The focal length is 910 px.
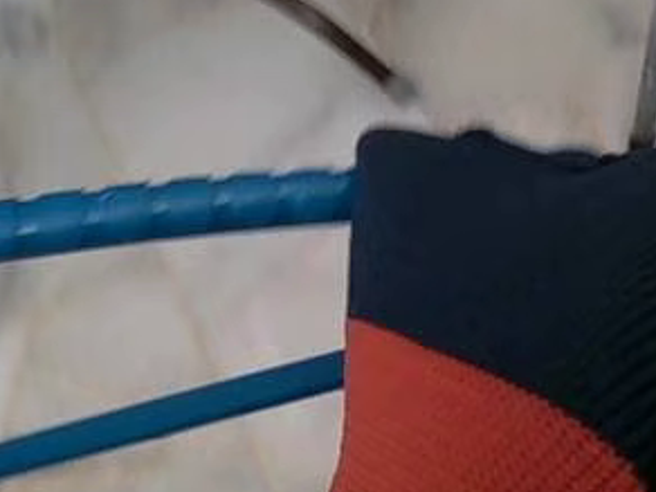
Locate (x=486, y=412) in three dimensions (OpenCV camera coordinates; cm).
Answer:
(1.1, 1.1, 6.1)

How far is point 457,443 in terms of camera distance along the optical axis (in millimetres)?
61

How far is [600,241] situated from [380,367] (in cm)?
1.9

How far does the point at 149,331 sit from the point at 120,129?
225 mm

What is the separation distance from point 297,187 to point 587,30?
792mm

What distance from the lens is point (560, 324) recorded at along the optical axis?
0.206ft

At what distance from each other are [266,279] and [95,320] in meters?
0.171

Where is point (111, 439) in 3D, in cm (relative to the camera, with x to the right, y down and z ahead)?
(-5.1, 4.6, 22.5)

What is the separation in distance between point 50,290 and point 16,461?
71.5cm

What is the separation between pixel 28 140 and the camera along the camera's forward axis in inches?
39.19

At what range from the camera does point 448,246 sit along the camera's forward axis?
0.072 metres

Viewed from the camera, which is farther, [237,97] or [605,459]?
[237,97]

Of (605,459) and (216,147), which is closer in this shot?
(605,459)

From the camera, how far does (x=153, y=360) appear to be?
2.811 feet

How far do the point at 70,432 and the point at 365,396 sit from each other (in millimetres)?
174

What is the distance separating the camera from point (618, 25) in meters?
0.843

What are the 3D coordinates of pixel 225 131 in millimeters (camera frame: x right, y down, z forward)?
(-100, -114, 921)

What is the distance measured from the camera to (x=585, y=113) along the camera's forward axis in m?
0.818

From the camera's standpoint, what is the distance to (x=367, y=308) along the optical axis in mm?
72

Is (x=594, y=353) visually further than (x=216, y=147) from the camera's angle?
No

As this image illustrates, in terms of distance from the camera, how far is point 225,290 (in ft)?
2.822
